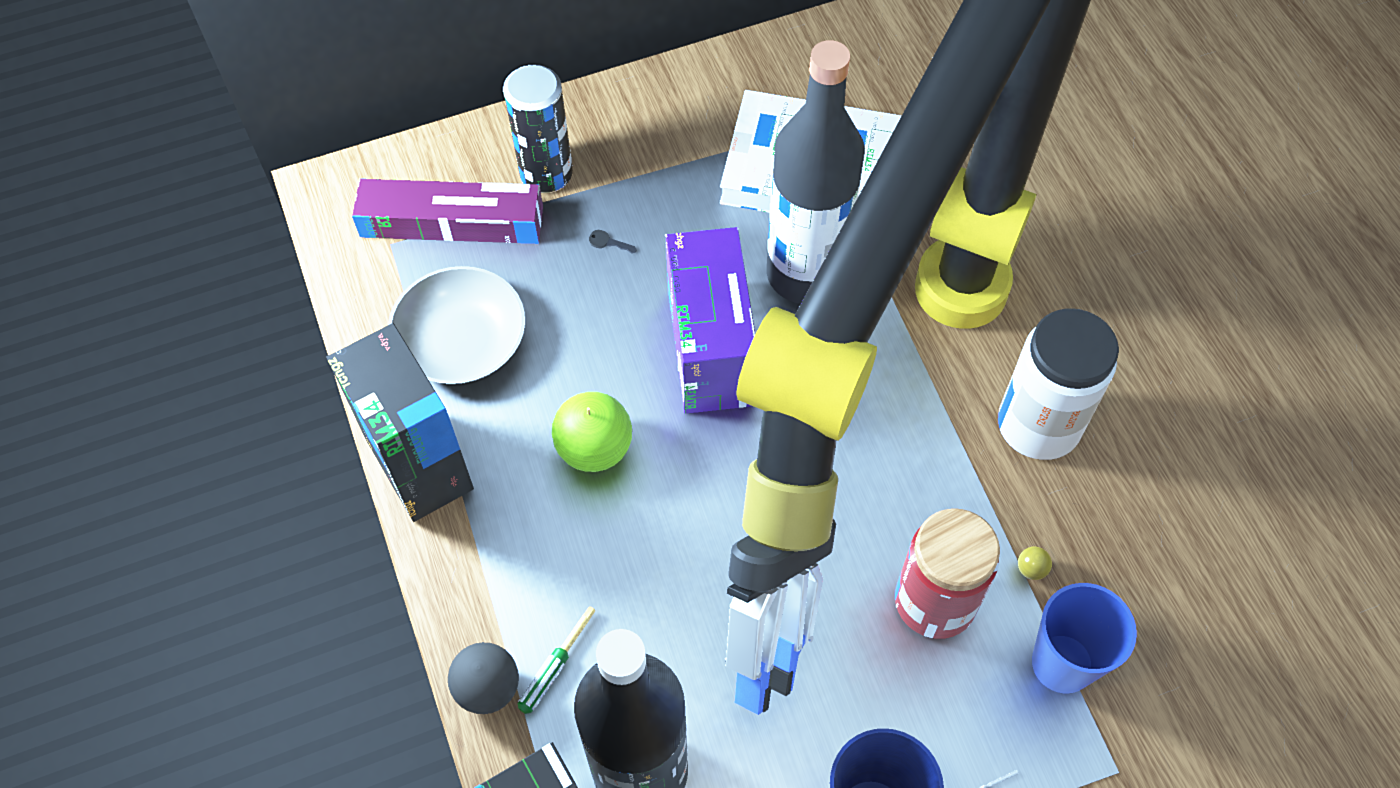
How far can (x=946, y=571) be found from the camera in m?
1.075

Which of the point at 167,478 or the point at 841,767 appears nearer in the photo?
the point at 841,767

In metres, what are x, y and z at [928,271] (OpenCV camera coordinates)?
(0.212, -0.114, 1.311)

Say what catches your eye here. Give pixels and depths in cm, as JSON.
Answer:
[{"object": "key", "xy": [607, 241], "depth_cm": 136.5}, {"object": "box", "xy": [448, 211], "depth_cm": 134.2}]

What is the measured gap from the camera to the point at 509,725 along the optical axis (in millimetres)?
1147

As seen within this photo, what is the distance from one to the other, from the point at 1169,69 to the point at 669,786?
91.3cm

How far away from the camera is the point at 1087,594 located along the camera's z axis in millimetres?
1114

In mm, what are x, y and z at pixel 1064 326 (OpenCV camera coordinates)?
(298, -55, 1155)

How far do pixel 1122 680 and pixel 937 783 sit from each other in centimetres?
23.0

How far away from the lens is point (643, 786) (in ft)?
3.328

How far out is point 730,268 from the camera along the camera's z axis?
1241 millimetres

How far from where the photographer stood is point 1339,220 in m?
1.379

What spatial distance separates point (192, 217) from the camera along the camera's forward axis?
2256 millimetres

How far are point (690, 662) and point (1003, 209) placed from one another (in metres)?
0.463

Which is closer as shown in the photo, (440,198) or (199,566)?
(440,198)

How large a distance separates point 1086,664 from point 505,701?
475mm

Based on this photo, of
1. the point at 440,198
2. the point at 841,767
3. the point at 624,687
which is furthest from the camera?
the point at 440,198

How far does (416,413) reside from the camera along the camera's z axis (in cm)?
110.7
